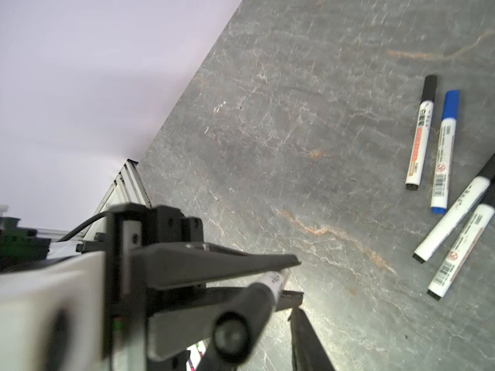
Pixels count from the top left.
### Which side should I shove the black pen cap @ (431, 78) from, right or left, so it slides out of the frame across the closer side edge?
left

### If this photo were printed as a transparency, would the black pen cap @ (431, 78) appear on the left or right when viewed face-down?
left

